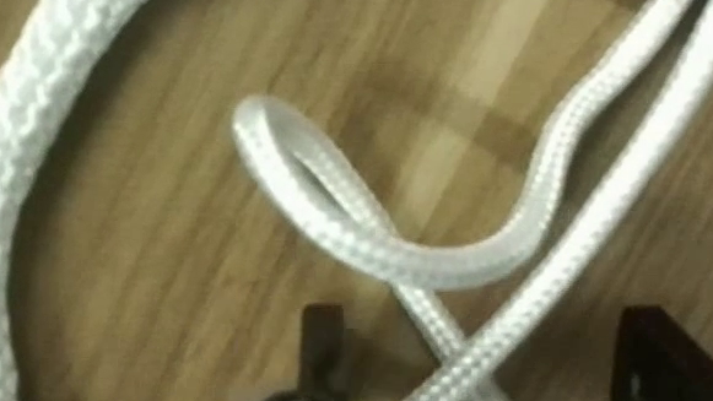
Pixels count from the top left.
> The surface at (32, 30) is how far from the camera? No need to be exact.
Depth: 16 cm.
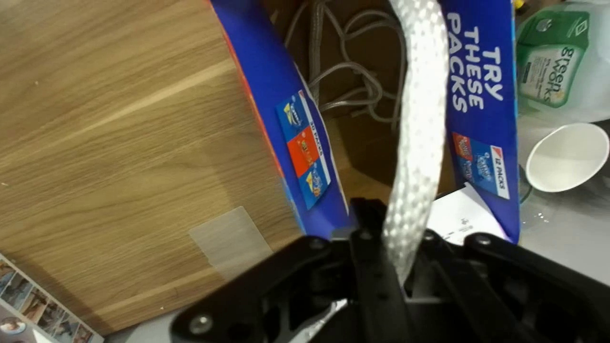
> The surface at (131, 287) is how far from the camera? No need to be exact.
Depth: 56 cm.
